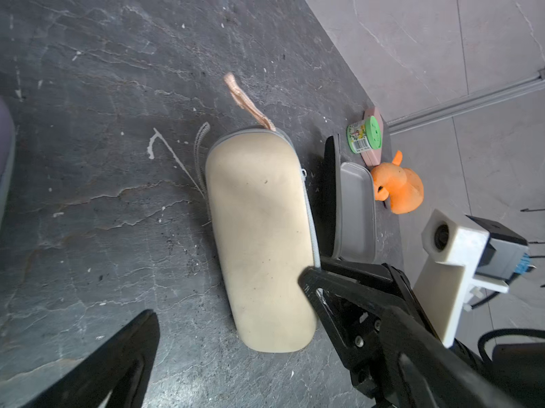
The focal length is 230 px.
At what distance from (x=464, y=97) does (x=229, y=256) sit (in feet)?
2.905

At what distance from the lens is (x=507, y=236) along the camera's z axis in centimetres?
14.7

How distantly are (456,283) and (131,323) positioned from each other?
18.8 cm

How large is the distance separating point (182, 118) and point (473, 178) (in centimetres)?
83.2

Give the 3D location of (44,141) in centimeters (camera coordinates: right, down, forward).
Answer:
(-13.9, -3.6, 13.6)

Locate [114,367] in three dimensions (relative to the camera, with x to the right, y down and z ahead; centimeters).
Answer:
(-4.6, 4.5, 6.8)

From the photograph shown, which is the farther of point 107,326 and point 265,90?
point 265,90

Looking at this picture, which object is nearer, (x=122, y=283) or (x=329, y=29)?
(x=122, y=283)

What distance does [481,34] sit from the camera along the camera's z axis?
51.4 centimetres

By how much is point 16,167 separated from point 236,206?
0.128 meters

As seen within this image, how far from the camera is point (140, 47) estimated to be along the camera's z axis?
0.185 metres

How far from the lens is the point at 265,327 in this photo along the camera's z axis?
199mm

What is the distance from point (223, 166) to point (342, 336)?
0.152 meters

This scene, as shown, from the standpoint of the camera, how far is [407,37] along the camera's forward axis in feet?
1.724

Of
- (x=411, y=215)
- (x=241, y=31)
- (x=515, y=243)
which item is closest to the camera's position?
(x=515, y=243)

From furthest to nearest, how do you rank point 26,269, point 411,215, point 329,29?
1. point 411,215
2. point 329,29
3. point 26,269

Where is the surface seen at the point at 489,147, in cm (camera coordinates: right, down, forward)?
(63.7, -15.6, 67.0)

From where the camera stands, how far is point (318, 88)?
1.406ft

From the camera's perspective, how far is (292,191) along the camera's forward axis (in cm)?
16.7

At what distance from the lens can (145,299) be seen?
168mm

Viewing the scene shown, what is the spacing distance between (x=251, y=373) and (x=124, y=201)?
19.1 cm

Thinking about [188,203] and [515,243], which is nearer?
[515,243]

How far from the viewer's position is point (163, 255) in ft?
0.592
